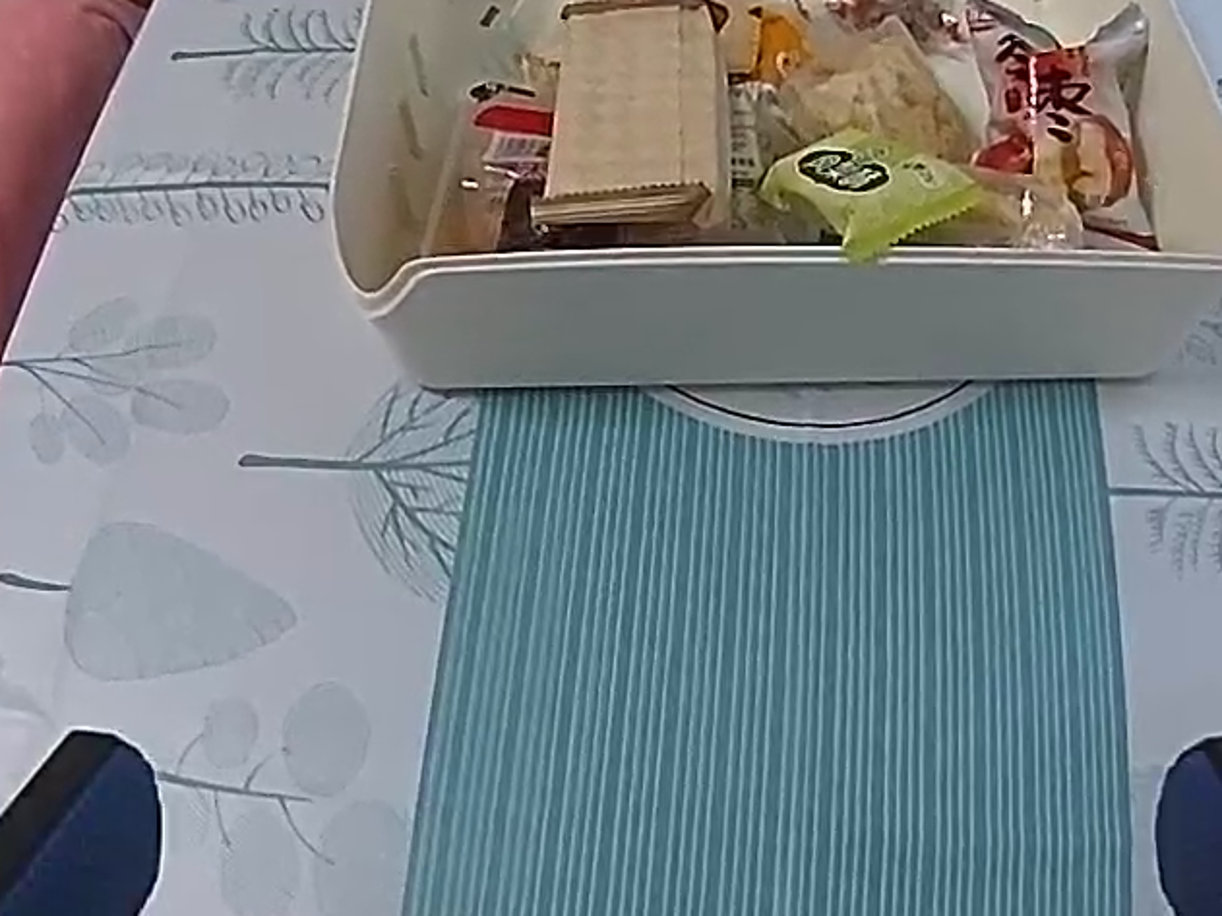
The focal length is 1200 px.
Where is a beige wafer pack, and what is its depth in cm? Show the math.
Location: (640, 115)
Opposite edges: (554, 113), (729, 113)
Span in the image = 729 - 554 = 175 px
Real span: about 5.8 cm
Distance from the camera = focal length * real span / span in the image = 1200 * 5.8 / 175 = 39.8 cm
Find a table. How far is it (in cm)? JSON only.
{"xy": [190, 492], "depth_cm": 41.1}
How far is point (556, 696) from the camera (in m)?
0.376
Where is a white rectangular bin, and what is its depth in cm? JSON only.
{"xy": [791, 318], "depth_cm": 38.7}
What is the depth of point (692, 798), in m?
0.359
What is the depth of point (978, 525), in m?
0.409
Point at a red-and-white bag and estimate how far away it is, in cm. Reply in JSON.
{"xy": [1071, 115], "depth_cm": 42.9}
